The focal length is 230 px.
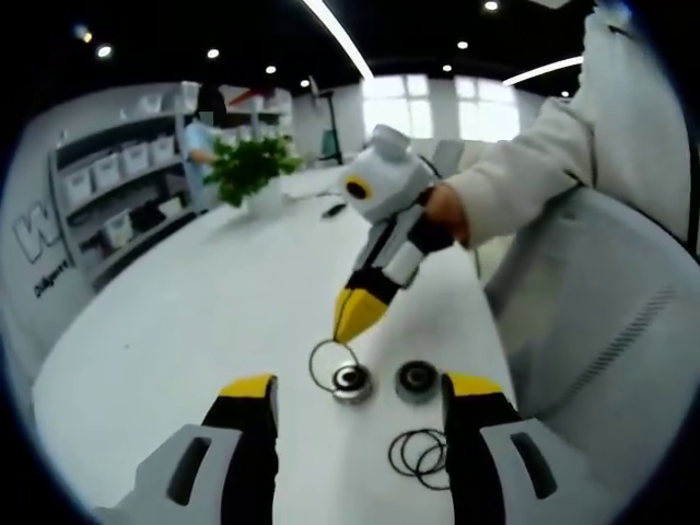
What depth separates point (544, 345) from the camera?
18.4cm

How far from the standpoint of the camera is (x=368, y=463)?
0.14m

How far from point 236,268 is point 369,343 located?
35.0cm

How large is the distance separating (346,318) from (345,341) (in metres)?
0.02

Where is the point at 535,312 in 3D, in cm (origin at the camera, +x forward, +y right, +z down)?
(21.7, 21.7, 5.2)

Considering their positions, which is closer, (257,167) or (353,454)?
(353,454)

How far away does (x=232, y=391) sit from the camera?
0.271 ft

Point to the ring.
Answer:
(314, 365)

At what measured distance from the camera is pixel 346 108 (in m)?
4.31

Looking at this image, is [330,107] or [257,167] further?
[330,107]

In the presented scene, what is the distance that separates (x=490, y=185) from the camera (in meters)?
0.20

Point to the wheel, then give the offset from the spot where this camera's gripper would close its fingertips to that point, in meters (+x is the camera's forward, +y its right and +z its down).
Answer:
(350, 383), offset (0.078, -0.009, 0.045)

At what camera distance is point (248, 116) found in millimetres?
2699

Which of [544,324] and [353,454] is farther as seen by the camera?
[544,324]

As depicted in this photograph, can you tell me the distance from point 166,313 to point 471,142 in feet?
18.16

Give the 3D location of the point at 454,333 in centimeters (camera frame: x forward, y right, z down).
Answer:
(24.9, 11.5, 7.5)

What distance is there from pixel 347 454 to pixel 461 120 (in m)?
5.53

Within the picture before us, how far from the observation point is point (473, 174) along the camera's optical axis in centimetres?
20.9

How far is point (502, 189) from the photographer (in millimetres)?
196
